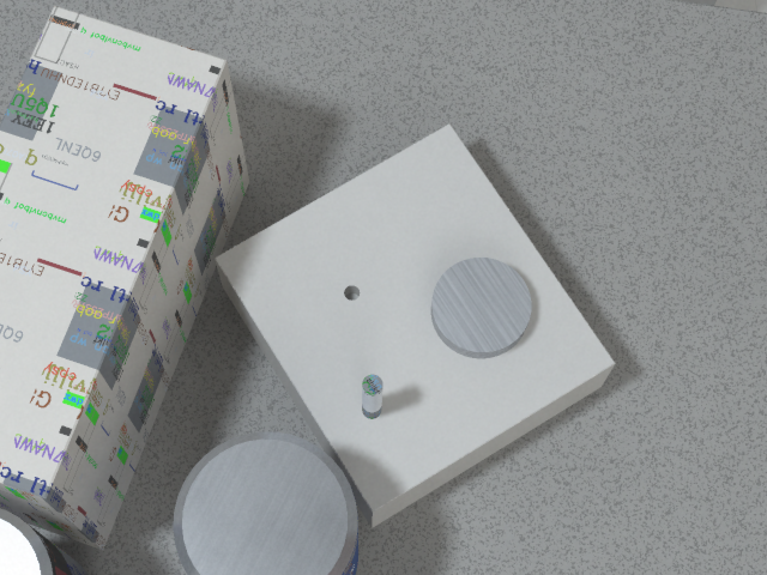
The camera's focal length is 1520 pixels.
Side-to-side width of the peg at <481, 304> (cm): 4.5
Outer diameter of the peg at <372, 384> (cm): 0.9
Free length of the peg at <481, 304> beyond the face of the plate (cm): 1.1
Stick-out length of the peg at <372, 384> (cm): 4.6
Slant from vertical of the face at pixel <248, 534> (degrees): 90
